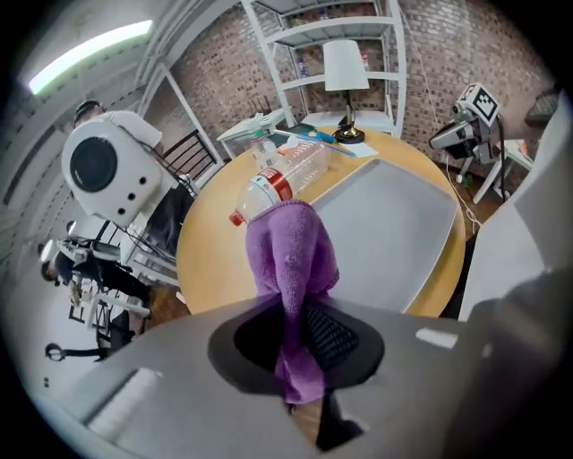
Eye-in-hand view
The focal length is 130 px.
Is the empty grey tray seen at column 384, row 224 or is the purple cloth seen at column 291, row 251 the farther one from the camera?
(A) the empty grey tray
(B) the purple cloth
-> A
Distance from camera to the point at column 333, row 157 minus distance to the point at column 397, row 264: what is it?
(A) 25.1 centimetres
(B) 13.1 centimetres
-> A
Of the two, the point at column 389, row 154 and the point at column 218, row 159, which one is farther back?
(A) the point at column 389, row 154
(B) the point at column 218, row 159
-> B
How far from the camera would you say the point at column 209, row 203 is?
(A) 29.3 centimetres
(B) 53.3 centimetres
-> B
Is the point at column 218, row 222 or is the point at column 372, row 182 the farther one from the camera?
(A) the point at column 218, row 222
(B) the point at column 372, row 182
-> A
